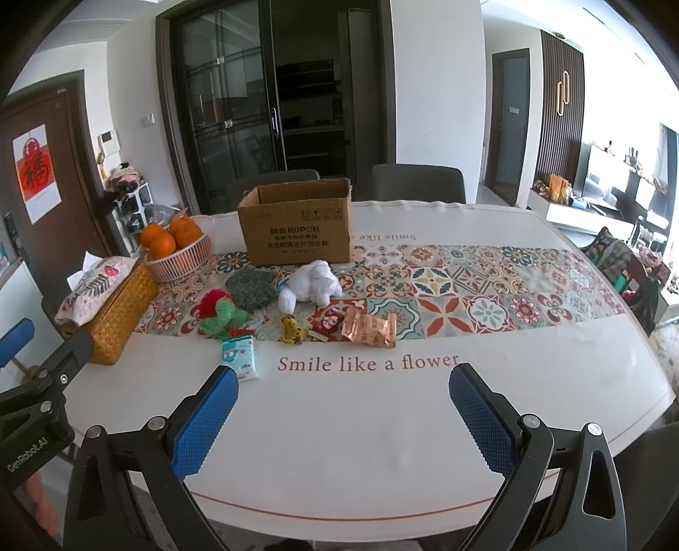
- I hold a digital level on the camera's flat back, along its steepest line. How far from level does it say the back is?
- 53°
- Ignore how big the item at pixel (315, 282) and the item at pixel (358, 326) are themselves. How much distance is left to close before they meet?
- 4.6 centimeters
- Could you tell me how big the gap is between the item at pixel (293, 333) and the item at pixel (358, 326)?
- 6.1 centimeters
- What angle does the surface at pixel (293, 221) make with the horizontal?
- 90°
